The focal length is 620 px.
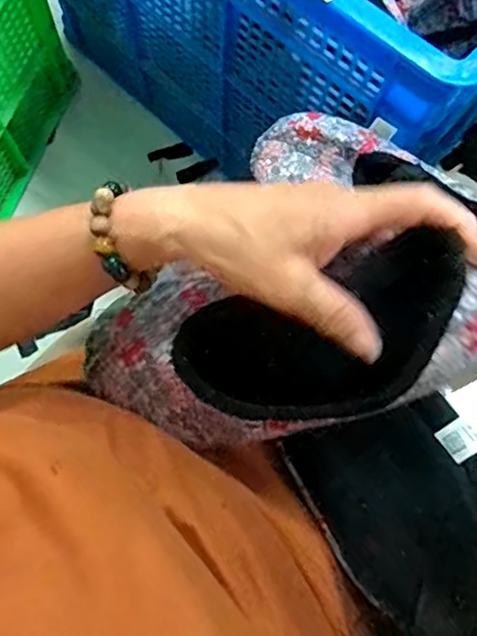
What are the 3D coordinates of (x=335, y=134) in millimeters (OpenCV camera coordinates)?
(80, -153, 498)

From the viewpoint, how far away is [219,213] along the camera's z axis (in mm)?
287

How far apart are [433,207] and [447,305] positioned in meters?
0.043

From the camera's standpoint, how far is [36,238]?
325 mm

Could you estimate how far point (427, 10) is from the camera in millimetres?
612

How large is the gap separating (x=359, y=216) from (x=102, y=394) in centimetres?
18.9

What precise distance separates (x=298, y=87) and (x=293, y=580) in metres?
0.484

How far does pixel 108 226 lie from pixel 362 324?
129mm

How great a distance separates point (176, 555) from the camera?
284 mm

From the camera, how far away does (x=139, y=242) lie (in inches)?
11.52

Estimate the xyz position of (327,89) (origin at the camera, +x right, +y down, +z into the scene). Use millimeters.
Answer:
(90, -234, 605)

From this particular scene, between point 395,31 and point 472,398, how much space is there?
0.273 metres

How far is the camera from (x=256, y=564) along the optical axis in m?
0.328

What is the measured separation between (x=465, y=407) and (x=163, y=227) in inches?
9.41

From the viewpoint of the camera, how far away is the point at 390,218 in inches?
11.22

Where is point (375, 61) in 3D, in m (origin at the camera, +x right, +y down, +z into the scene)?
(0.119, -0.224, 0.515)

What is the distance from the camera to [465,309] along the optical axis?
282mm

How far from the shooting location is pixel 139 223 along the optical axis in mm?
292
